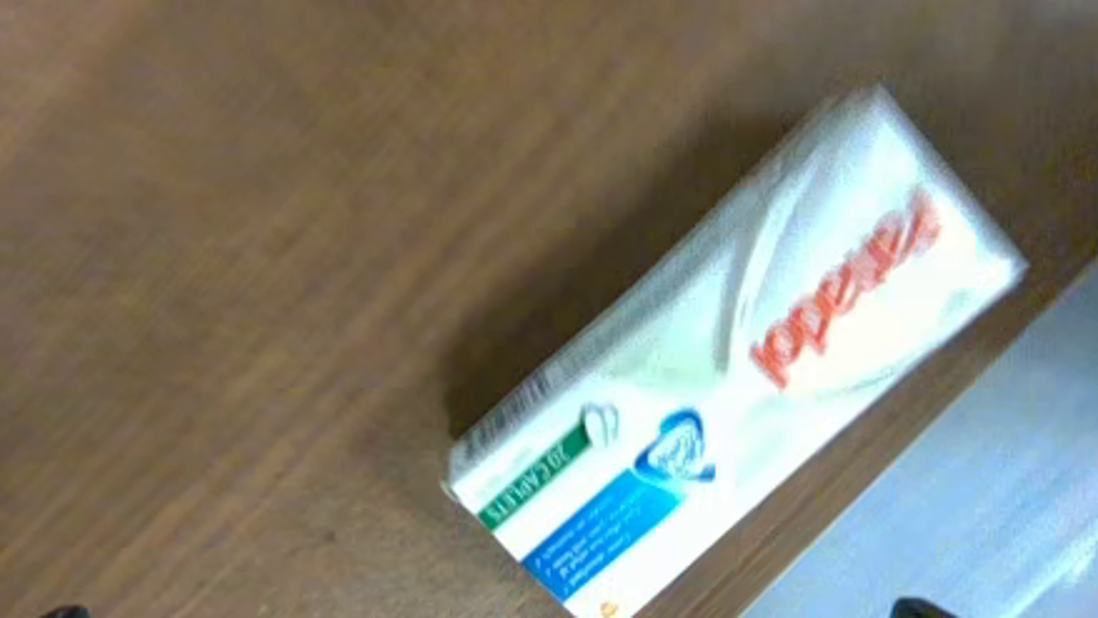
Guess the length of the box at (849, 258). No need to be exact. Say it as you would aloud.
twelve centimetres

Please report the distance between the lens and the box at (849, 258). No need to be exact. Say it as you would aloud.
seventeen centimetres

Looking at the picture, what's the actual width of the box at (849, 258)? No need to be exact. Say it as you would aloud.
five centimetres

